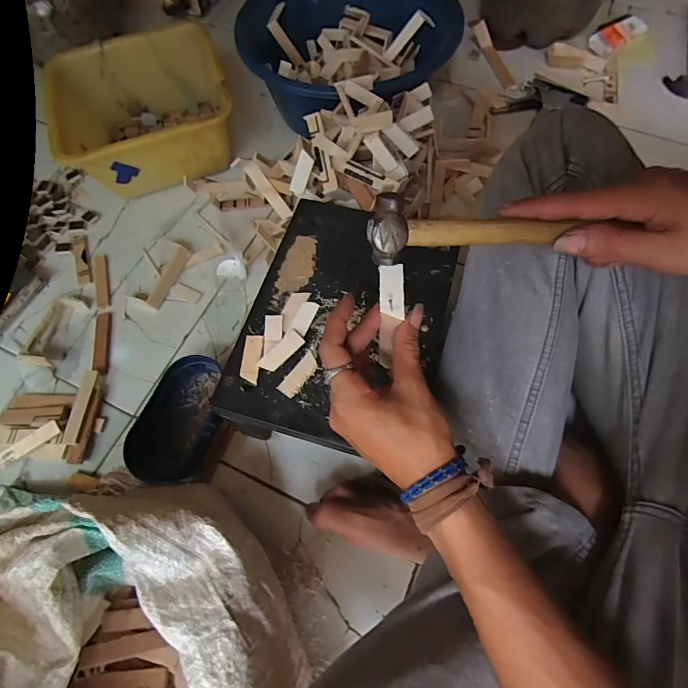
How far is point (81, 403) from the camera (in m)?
0.52
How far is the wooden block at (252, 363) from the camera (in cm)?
41.7
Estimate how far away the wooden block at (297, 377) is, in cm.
40.6
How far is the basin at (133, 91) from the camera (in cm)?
68.1
